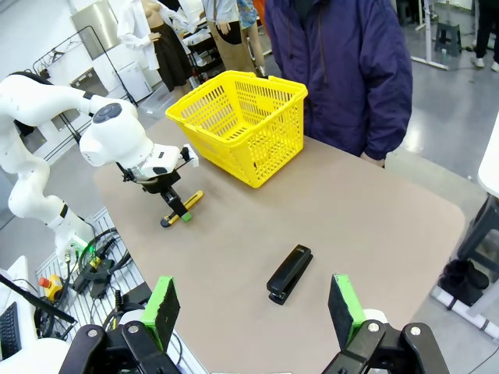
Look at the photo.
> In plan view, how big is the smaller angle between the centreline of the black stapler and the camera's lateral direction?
50 deg
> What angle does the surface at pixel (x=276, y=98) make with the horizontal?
81 deg
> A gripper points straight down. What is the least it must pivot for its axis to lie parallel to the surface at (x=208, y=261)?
90 deg
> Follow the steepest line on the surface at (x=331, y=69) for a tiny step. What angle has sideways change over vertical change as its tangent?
9 deg
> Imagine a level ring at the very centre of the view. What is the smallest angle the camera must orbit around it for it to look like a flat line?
43 deg
